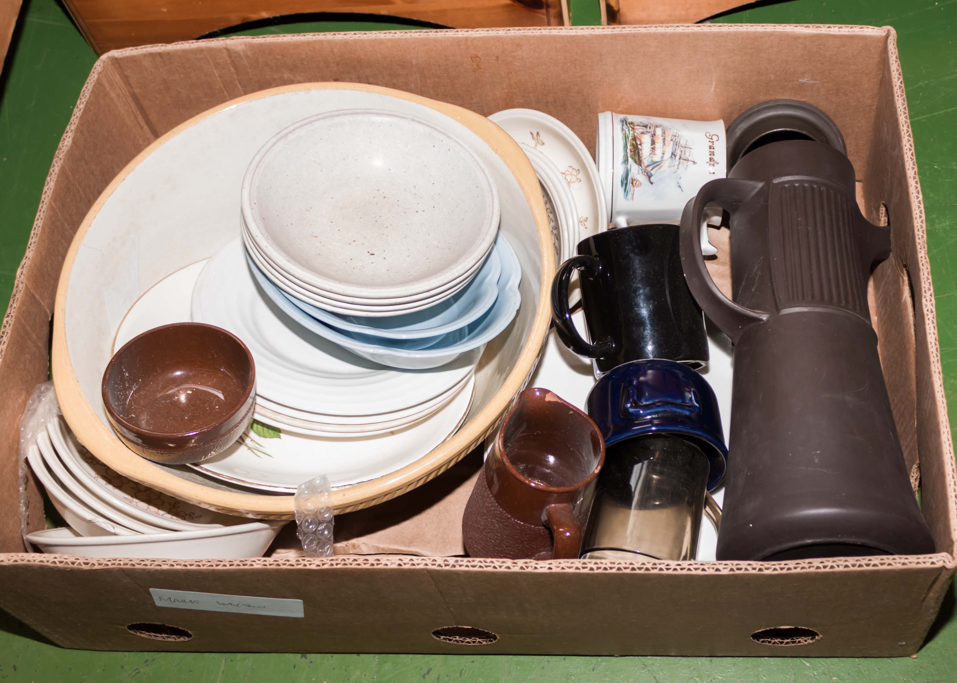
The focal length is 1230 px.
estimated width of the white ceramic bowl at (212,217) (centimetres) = 32.0
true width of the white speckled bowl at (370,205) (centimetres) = 16.4
